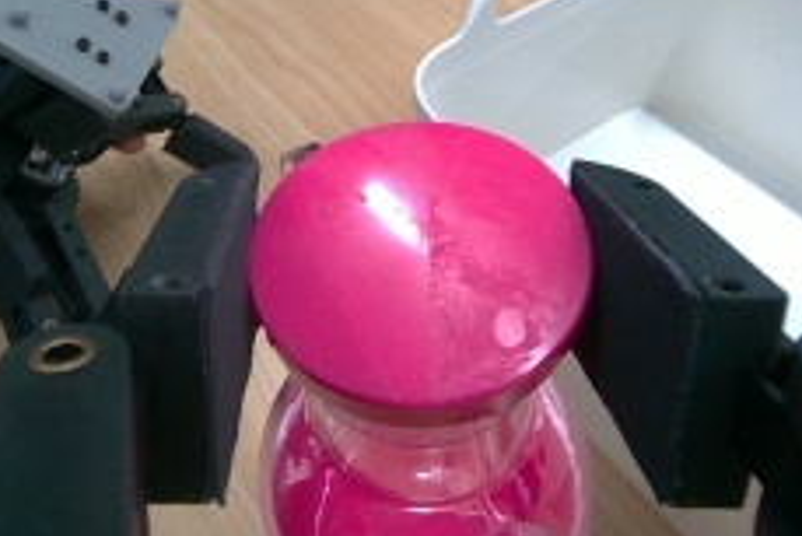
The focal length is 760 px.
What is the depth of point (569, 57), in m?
0.322
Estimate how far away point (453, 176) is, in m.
0.086
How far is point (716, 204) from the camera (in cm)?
33.9
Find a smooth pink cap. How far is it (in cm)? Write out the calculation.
Position in the image: (422, 260)
Edges: (250, 271), (593, 271)
Size in the image = 593 - 250 = 343 px
Physical size: about 3.6 cm
Distance from the camera = focal length * physical size / size in the image = 760 * 3.6 / 343 = 8.0 cm
